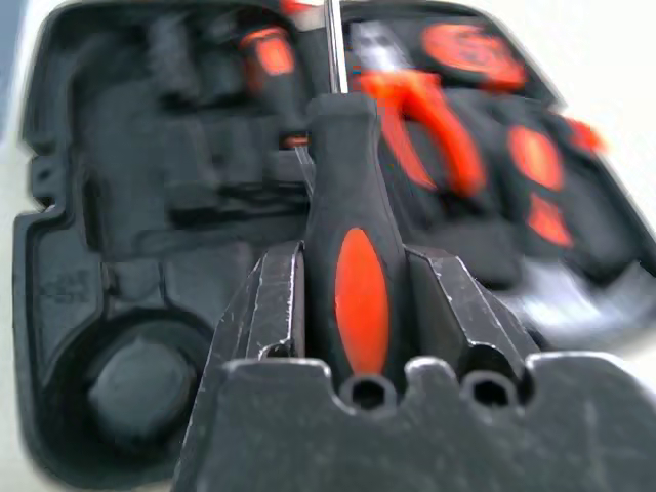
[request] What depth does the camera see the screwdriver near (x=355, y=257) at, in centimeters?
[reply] 8
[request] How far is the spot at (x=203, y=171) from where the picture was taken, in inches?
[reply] 7
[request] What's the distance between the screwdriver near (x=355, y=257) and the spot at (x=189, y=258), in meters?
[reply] 0.10
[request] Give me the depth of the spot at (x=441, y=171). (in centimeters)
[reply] 21
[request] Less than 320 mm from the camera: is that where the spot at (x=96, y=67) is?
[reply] yes
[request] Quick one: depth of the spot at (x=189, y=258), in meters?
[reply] 0.16
